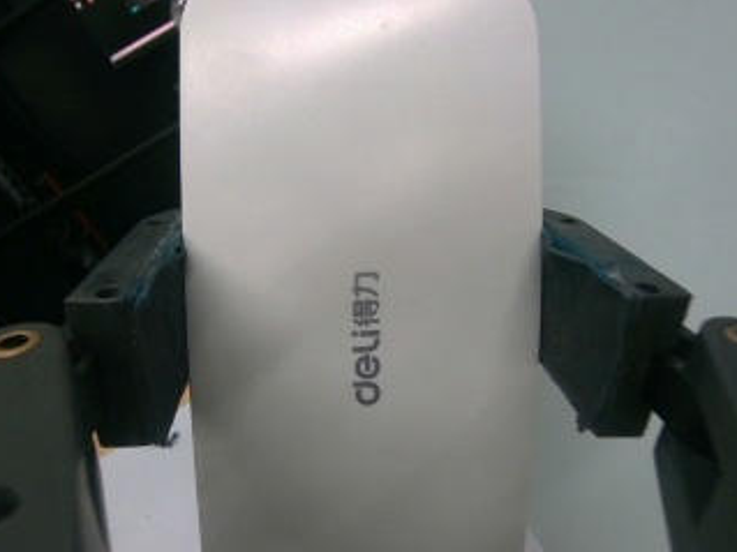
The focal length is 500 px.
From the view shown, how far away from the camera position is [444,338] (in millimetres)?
101

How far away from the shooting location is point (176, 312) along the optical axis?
0.092 m

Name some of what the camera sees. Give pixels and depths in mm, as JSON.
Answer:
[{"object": "eraser", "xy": [361, 276], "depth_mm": 98}]

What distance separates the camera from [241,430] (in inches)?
3.90

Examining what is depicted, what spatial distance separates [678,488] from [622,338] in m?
0.022

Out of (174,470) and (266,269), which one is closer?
(266,269)

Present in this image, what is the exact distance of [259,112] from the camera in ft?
0.317

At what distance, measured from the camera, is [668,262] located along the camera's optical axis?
302 mm

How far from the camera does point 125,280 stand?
0.254 ft

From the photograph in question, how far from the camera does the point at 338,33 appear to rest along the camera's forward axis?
0.319 ft

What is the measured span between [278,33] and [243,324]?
57mm

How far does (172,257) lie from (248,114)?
1.25 inches

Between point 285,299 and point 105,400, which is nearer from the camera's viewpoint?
point 105,400

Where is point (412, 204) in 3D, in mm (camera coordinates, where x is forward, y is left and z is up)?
(99, -8, 14)

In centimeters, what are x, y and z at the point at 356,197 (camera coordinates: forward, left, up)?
(9.8, 0.2, 1.5)

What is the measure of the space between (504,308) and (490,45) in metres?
0.052

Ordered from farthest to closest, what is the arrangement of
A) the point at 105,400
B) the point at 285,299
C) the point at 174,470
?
the point at 174,470 → the point at 285,299 → the point at 105,400

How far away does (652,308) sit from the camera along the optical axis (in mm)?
77
